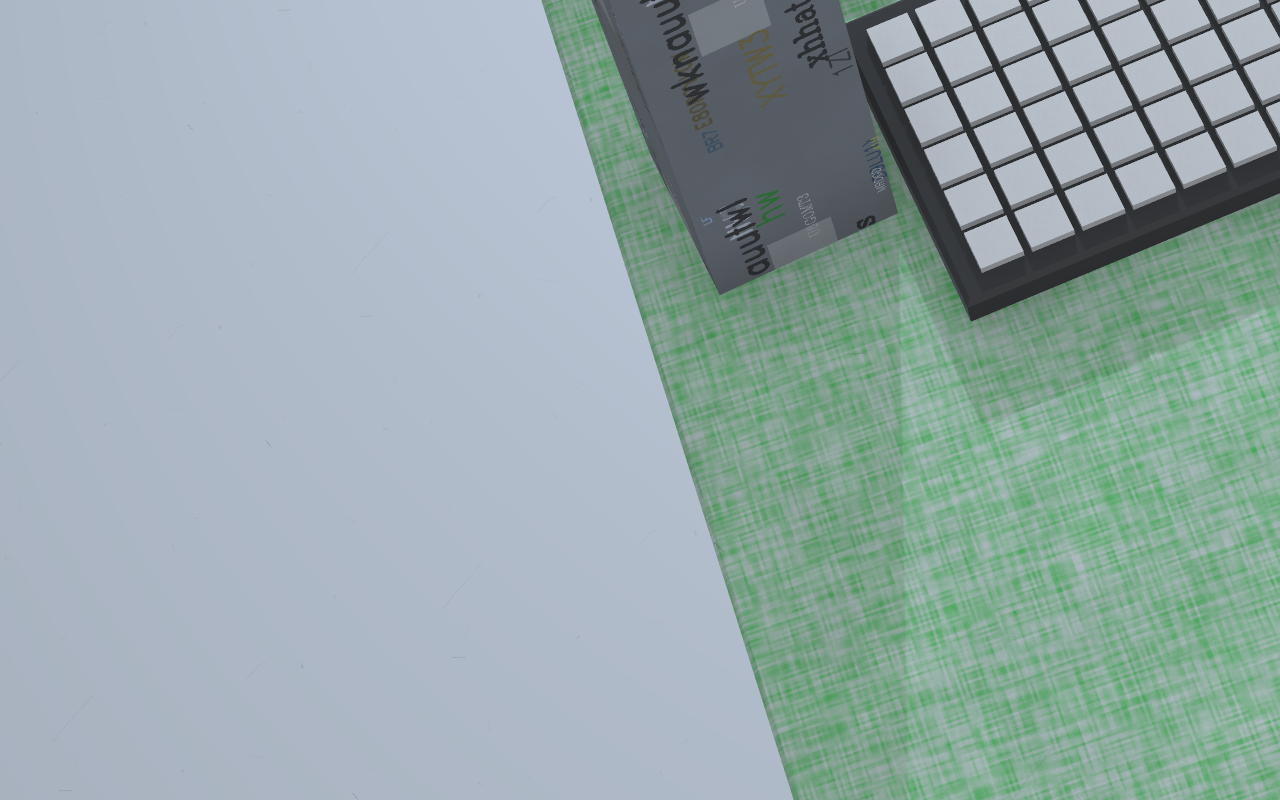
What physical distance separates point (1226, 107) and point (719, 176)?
0.184 m

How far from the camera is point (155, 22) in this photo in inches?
85.94

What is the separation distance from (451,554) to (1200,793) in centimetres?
84.1

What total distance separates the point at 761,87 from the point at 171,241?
0.947 meters

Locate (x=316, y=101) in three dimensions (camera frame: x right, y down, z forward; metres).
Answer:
(-0.188, -0.174, 2.132)

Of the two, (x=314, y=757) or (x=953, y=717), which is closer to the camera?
(x=953, y=717)

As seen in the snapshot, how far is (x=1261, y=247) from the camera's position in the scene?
1.271 metres

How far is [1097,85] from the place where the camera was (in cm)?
129.5

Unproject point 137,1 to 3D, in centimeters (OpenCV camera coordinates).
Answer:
(-30.1, -23.9, 219.3)

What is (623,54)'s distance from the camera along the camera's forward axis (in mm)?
1205

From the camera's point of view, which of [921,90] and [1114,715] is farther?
[921,90]

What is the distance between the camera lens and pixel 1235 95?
1282 mm

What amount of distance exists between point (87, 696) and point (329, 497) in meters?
0.169

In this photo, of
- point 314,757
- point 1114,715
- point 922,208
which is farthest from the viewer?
point 314,757

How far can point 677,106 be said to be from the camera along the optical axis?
1202 millimetres

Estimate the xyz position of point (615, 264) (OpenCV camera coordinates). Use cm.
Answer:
(-1.4, -7.5, 203.8)

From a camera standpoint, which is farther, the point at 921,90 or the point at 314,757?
the point at 314,757

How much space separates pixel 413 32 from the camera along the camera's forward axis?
214.1cm

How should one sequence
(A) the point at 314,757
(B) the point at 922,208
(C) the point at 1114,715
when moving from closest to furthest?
(C) the point at 1114,715 → (B) the point at 922,208 → (A) the point at 314,757

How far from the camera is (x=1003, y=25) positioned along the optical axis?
1315 millimetres

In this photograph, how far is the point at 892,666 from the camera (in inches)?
48.24

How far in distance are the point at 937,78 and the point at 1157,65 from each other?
0.257 feet

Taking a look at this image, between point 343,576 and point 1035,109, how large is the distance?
2.540 feet
